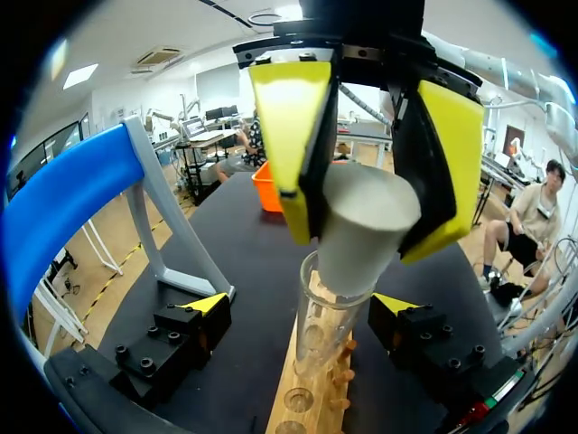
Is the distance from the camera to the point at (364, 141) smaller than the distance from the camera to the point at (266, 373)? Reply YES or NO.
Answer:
NO.
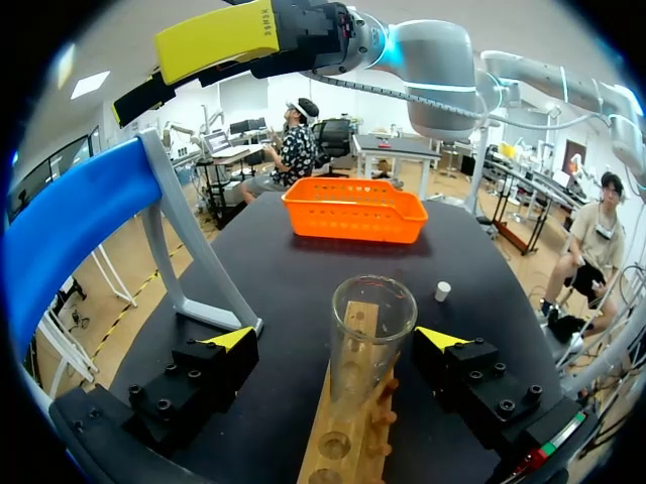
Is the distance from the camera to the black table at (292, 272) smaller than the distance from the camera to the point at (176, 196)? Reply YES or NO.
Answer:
NO.
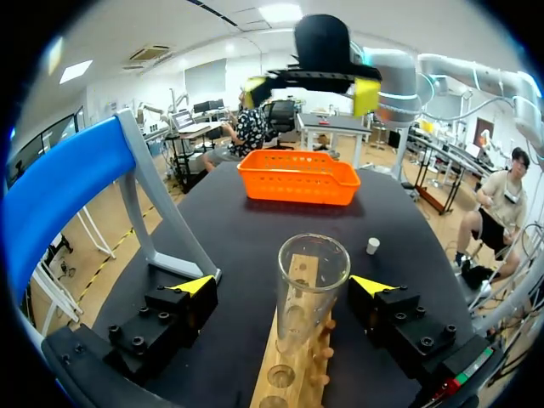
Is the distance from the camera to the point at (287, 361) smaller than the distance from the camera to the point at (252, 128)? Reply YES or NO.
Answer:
YES.
